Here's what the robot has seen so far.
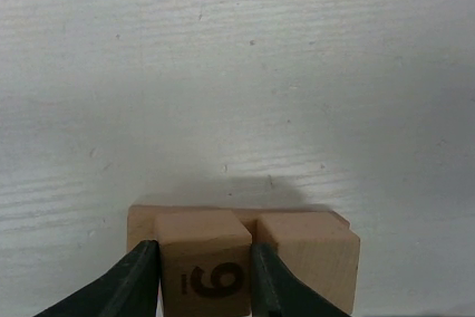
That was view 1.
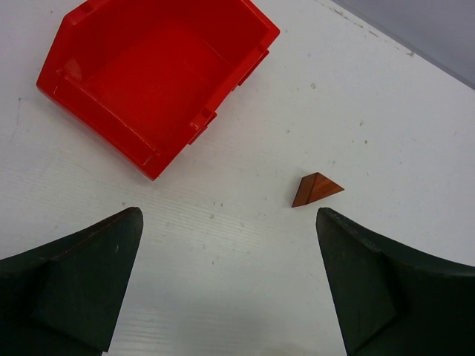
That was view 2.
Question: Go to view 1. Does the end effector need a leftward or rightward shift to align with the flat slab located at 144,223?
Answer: left

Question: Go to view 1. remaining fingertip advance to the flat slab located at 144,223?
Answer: about 24 mm

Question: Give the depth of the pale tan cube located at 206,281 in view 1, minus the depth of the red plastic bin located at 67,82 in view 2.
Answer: -83 mm

